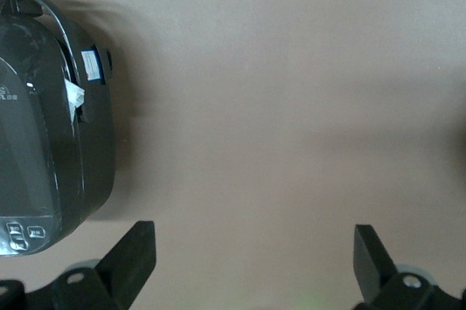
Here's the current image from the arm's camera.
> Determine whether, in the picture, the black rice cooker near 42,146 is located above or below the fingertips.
Above.
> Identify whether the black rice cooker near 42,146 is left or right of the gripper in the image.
Left.
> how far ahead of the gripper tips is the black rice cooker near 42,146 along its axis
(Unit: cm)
27.0 cm.
